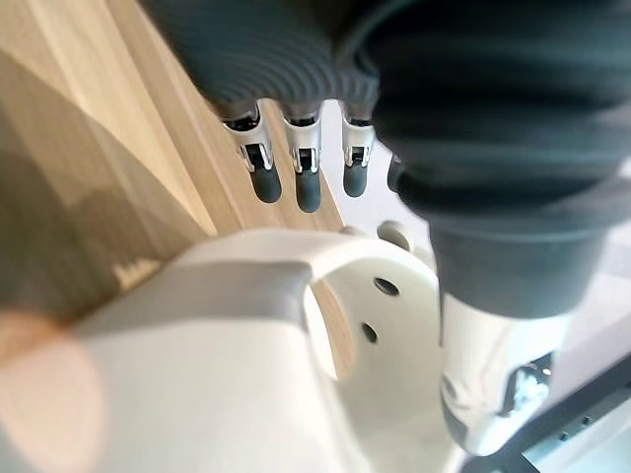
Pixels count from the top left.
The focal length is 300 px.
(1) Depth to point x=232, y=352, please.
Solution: Close to 7.1 centimeters.
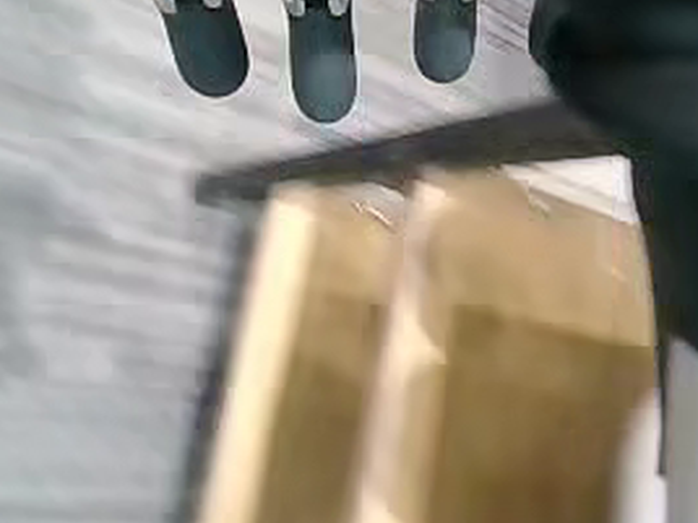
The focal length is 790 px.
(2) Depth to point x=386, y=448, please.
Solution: Close to 37.4 centimeters.
